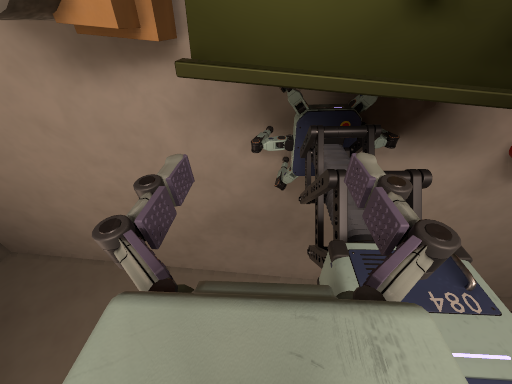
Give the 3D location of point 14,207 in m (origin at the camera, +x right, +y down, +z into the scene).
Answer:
(-2.338, 0.150, 1.951)

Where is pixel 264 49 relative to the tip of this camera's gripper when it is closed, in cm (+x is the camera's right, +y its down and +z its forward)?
(1.0, -28.0, 28.2)

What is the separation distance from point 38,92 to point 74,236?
5.270 ft

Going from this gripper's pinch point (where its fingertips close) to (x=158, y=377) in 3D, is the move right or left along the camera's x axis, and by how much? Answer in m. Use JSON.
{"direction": "left", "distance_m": 0.026}

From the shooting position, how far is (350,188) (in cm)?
13.0

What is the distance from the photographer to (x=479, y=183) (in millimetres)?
1482

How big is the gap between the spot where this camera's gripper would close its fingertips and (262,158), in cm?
132.9

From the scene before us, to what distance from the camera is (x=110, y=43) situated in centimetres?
105.6

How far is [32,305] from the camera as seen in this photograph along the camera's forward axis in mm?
2083

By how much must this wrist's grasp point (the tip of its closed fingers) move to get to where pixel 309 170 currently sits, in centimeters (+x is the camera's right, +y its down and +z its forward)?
(25.4, -8.8, 84.7)

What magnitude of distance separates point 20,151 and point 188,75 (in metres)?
1.986

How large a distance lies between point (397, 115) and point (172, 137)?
1.433 m

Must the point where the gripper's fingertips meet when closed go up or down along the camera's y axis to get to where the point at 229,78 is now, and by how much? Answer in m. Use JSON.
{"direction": "up", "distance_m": 0.216}

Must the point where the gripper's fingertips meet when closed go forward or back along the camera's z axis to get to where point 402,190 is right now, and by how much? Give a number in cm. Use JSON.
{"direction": "back", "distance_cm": 4.2}

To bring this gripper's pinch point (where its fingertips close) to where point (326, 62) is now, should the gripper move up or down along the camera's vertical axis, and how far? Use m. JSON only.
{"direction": "up", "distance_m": 0.259}

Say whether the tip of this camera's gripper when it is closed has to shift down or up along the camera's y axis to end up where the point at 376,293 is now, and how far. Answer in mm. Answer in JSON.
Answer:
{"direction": "down", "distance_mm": 43}

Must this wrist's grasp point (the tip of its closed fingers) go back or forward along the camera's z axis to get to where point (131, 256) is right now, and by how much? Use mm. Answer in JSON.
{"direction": "back", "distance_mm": 63}

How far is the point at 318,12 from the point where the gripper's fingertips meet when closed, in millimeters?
416

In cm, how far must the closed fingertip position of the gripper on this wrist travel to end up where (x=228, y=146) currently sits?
131.3

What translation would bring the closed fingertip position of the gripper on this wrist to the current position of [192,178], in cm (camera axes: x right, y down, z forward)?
(-5.3, 0.8, 0.5)
